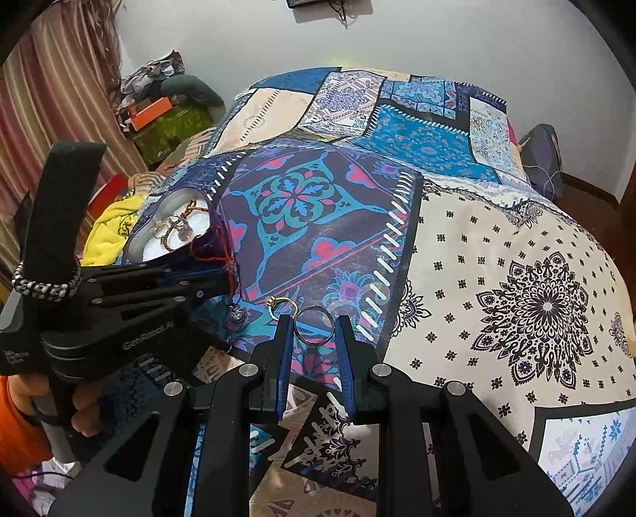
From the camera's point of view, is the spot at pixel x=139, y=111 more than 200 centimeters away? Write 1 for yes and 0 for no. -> 0
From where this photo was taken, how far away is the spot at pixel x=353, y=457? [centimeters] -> 10.0 centimeters.
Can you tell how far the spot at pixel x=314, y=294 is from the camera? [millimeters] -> 175 millimeters.
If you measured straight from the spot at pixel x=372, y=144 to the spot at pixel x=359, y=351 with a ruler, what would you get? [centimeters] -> 36.7 centimeters.
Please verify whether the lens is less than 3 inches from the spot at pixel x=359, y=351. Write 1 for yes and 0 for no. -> 0
